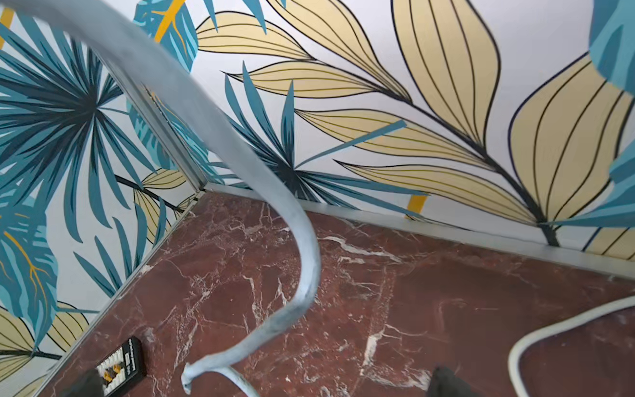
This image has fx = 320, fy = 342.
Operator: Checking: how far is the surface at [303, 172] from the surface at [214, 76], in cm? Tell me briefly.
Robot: Just about 20.8 cm.
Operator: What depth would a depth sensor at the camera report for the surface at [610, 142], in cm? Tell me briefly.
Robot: The depth is 33.2 cm.
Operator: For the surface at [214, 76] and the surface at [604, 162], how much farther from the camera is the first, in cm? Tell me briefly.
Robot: It's 15.9 cm farther away.
